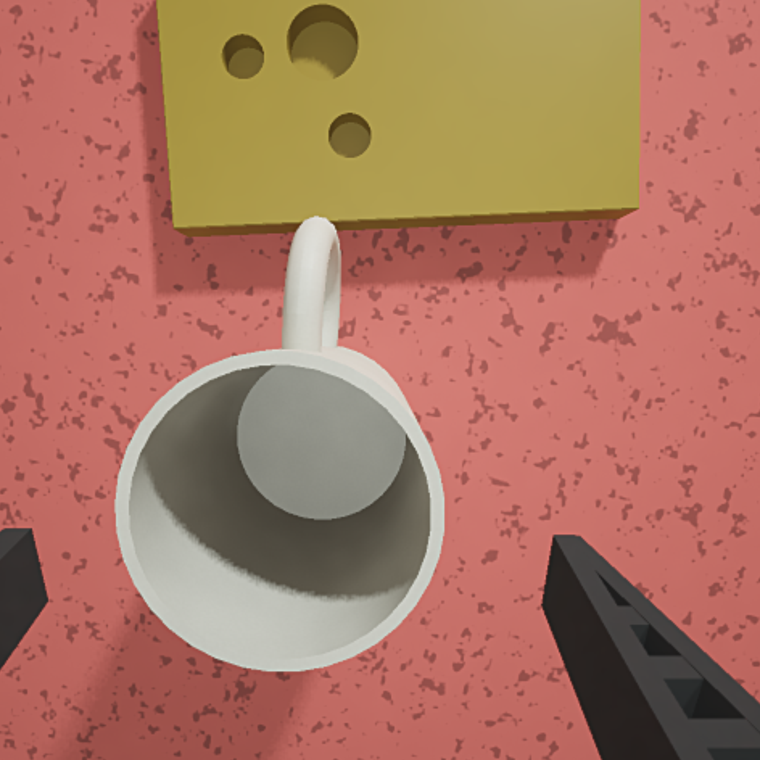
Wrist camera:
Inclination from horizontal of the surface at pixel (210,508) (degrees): 90
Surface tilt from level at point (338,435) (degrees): 0
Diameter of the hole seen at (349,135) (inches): 0.6
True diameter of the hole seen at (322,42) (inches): 1.0
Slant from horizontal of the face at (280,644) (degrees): 90
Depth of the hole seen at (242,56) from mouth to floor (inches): 0.4
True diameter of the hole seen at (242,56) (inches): 0.6
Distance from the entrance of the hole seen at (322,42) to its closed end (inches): 0.4
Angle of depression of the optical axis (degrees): 86
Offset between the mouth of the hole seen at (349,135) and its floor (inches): 0.3
